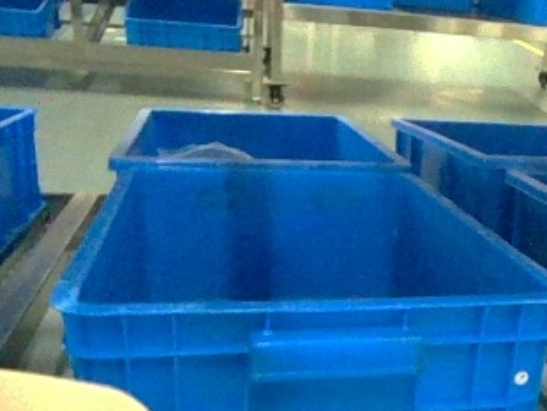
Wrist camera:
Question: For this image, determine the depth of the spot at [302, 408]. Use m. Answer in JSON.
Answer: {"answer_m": 0.445}

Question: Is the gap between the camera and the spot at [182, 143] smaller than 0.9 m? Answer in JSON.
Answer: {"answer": false}

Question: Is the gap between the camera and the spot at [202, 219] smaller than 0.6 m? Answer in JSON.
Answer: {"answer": false}

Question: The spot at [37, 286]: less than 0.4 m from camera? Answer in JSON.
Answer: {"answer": false}

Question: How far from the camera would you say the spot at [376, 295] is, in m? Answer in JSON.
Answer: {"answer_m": 0.872}

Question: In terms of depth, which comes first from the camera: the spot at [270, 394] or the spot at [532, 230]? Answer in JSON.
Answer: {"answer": "spot at [270, 394]"}

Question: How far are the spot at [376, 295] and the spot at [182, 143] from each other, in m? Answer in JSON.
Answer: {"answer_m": 0.498}

